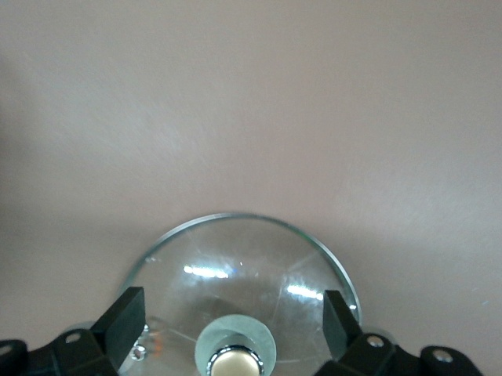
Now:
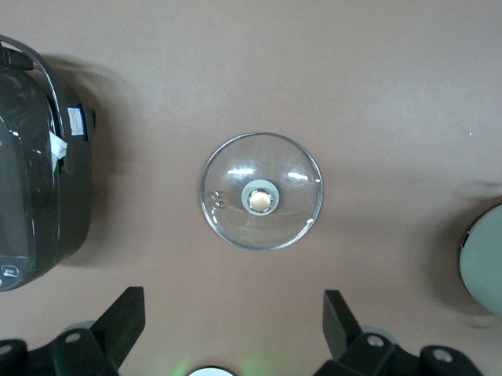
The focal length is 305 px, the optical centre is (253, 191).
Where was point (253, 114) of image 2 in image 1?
[250, 178]
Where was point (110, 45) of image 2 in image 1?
out of view
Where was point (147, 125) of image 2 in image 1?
[35, 161]
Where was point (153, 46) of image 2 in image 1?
[81, 18]
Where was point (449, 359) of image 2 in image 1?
on the gripper
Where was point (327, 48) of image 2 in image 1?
[401, 88]
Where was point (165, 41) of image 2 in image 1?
[108, 15]
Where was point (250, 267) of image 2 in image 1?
out of view
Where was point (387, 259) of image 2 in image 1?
out of view
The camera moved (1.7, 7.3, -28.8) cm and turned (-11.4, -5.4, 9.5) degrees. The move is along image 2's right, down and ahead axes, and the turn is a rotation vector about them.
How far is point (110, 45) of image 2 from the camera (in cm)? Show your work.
Same point in image 1: out of view, so can't triangulate
Depth ≈ 55.4 cm
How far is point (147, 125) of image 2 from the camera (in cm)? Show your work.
Same point in image 1: (35, 161)
Lens distortion: small
Corrected for the turn = (35, 161) rotated by (11.4, 5.4, -9.5) degrees = (64, 135)
Disparity in x = 64 − 147 = -83 px
Pixels from centre = 64 − 253 = -189 px
Depth = (focal length × move right − pixels from centre × move ahead) ÷ disparity = (305 × 1.7 − (-189) × (-28.8)) ÷ (-83) = (518.5 − 5443.2) ÷ (-83) = -4924.7 ÷ (-83) = 59.3 cm
